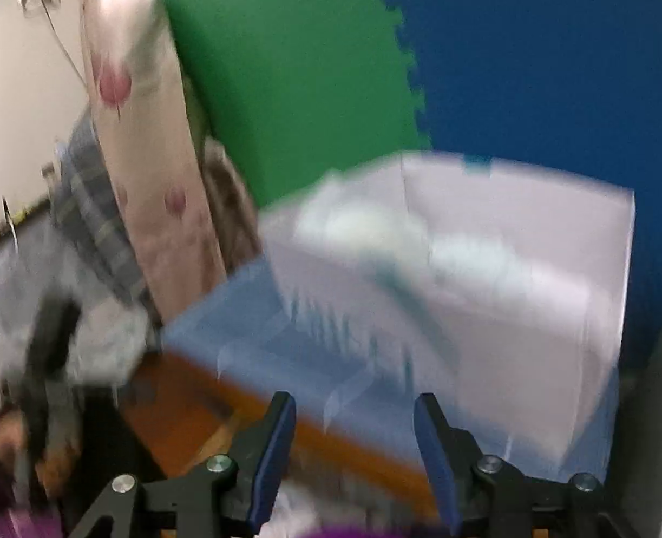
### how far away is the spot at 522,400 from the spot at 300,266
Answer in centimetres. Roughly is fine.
20

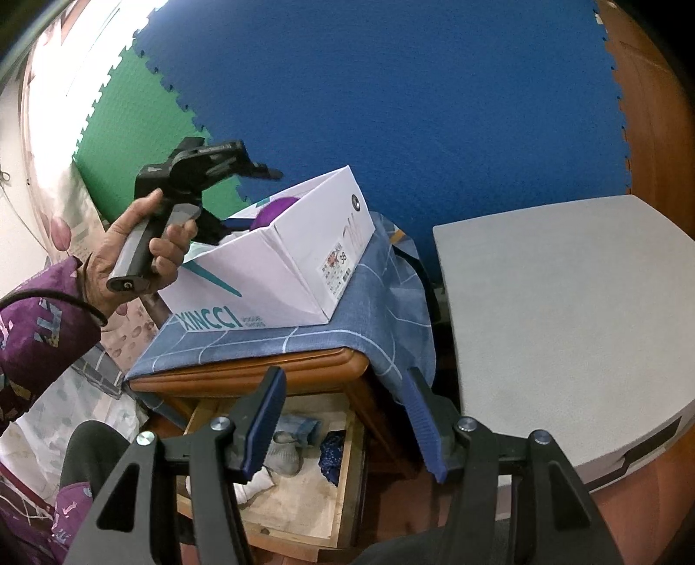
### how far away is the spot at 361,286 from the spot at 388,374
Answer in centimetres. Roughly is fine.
11

